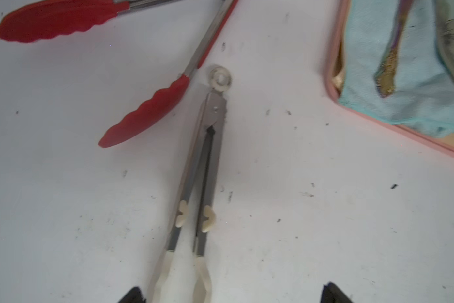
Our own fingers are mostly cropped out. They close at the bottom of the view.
**Question:** What's the offset between my fingertips and the blue cloth seen at (x=429, y=105), per axis of my own frame? Give it in cm.
**Answer:** right 21.9 cm / up 4.0 cm / forward 18.1 cm

